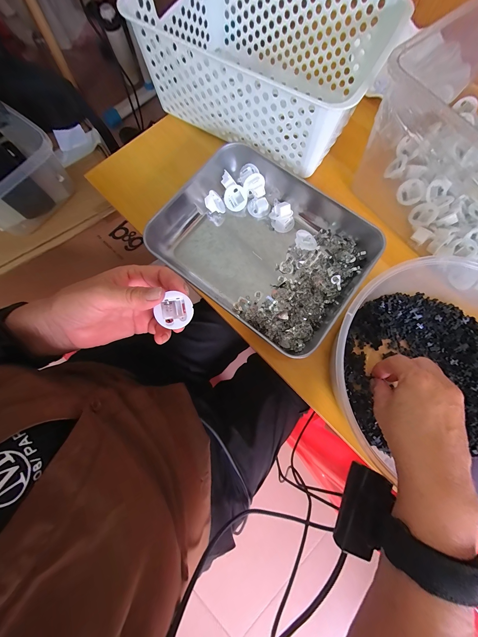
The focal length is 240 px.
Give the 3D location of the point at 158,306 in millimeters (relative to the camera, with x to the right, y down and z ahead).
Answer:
(-69, -10, 201)

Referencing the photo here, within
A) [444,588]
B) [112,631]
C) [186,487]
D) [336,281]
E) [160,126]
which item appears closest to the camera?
[112,631]

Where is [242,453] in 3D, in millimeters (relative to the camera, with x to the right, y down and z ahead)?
(5, 207, 361)

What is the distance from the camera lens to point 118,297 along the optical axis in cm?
19.6

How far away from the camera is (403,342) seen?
11.86 inches

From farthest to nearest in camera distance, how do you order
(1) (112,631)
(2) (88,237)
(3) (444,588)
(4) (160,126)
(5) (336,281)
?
(2) (88,237), (4) (160,126), (5) (336,281), (3) (444,588), (1) (112,631)

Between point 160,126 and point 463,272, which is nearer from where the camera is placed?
point 463,272

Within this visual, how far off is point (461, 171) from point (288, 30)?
325 mm

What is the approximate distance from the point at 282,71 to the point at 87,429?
57.8cm

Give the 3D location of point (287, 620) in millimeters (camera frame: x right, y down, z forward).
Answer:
(131, 823, 641)

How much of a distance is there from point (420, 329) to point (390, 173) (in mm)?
232

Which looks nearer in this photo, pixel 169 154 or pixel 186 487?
pixel 186 487

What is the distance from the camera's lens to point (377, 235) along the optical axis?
29.1 cm

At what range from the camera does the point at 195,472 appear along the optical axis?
0.278 meters

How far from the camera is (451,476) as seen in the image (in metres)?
0.173

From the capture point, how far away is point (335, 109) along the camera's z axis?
25.0 centimetres

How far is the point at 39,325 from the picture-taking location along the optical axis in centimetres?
21.1

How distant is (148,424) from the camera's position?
0.251 metres

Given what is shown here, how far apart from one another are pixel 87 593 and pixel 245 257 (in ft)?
1.081

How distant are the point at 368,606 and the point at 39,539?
0.239 metres

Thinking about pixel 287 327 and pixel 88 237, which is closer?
pixel 287 327

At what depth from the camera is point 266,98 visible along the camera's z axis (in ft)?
0.881

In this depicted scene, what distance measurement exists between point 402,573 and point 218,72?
1.624 feet
